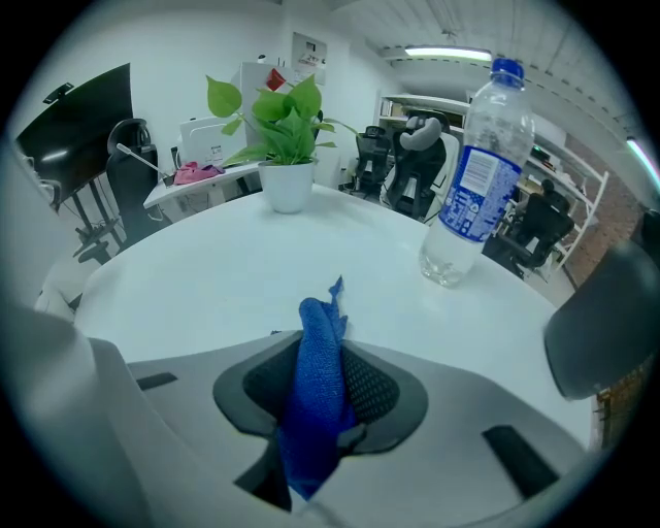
Taking depth into account, the blue cloth @ (319, 383) and the point at (355, 167) are 115.2 in apart.
Of the point at (409, 223) and the blue cloth @ (319, 383), the more distant from the viewpoint is the point at (409, 223).
The point at (232, 131) is at a depth of 8.7 in.
Along the camera's viewing axis, the point at (191, 259) is 6.8 in out.
